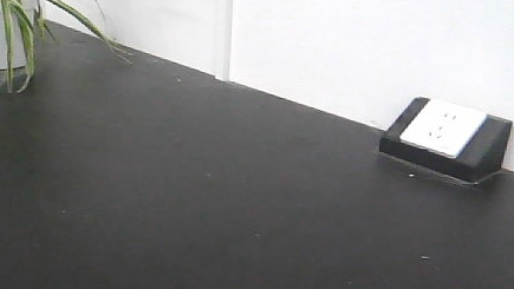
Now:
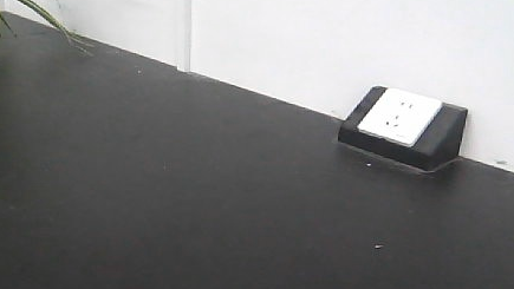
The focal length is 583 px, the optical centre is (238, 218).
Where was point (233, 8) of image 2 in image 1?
[273, 19]
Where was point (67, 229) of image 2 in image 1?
[113, 232]
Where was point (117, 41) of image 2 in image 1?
[157, 50]
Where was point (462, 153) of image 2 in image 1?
[506, 166]
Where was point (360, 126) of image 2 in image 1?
[402, 137]
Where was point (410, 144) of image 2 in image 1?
[453, 156]
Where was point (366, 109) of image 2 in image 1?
[408, 119]
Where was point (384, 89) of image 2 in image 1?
[427, 100]
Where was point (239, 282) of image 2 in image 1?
[282, 288]
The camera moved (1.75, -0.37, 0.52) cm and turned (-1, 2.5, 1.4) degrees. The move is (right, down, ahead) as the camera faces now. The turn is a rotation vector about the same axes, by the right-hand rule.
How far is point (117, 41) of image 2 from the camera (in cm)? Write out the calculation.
Same point in image 1: (157, 50)
Lens distortion: small
With the camera's turn undone = (157, 50) rotated by (1, -2.5, -1.4) degrees = (126, 40)
Parallax in x = 126 - 117 = 9 px, too small to triangulate
Depth ≈ 132.1 cm
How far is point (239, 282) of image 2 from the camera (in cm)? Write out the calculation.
Same point in image 1: (282, 288)
Lens distortion: small
With the camera's turn undone = (282, 288) rotated by (1, -2.5, -1.4) degrees = (258, 277)
Parallax in x = 258 - 239 = 19 px
Pixels from centre = 258 - 238 = 20 px
Depth = (focal length × move right - pixels from centre × move ahead) / parallax = (583 × 1.75 - 20 × 0.52) / 19 = (1020.25 - 10.4) / 19 = 1009.85 / 19 = 53.1 cm
